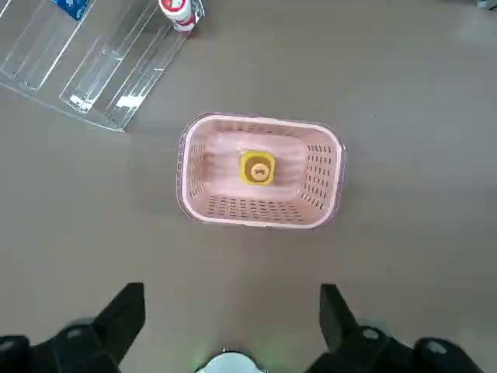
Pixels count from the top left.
3D distance between the pink basket at pixel (321, 172) and the yellow drink at pixel (258, 168) (mm)	182
length estimate for the pink basket (mm)	301
object width the pink basket (mm)	199
the yellow drink z-depth (mm)	493
the pink basket z-depth (mm)	618
